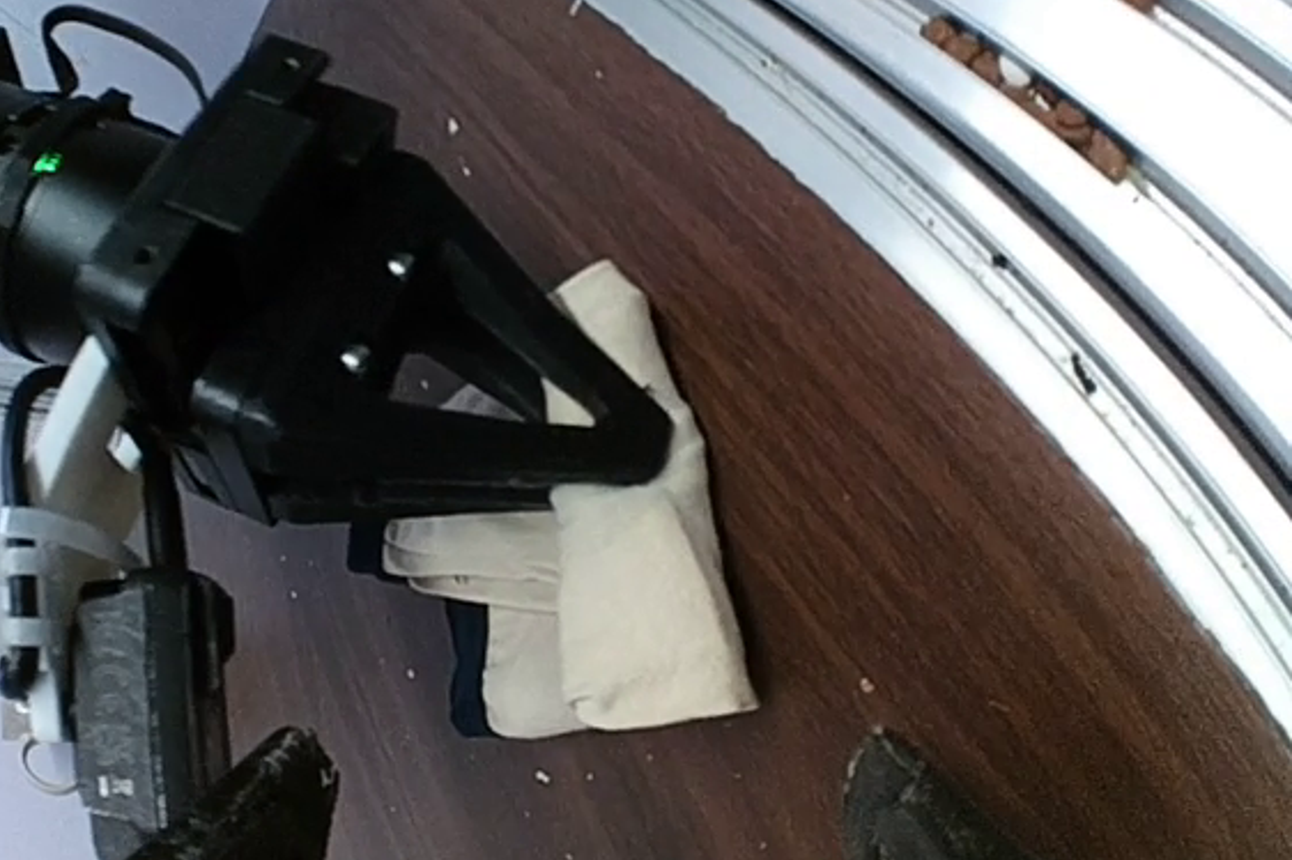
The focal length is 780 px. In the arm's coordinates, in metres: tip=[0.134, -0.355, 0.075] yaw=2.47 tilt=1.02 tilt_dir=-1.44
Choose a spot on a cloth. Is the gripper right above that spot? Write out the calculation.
Cloth: pixel (614, 633)
Going straight down, the gripper lands at: (841, 702)
Offset right in the image ≈ -0.033 m
Offset up in the image ≈ 0.014 m
Image right, in the arm's axes = (cos(yaw), sin(yaw)) = (cos(2.47), sin(2.47)) = (-0.783, 0.622)
Image up, in the arm's axes = (-sin(yaw), cos(yaw)) = (-0.622, -0.783)
Move = offset right × image right + offset up × image up = -0.033 × (-0.783, 0.622) + 0.014 × (-0.622, -0.783) = (0.017, -0.031) m
Goal = tip + move = (0.134, -0.355) + (0.017, -0.031) = (0.151, -0.386) m
Distance to move = √(0.017² + (-0.031)²) = 0.035 m
Lined up (within 0.02 m)? 0.035 ≥ 0.02, so no
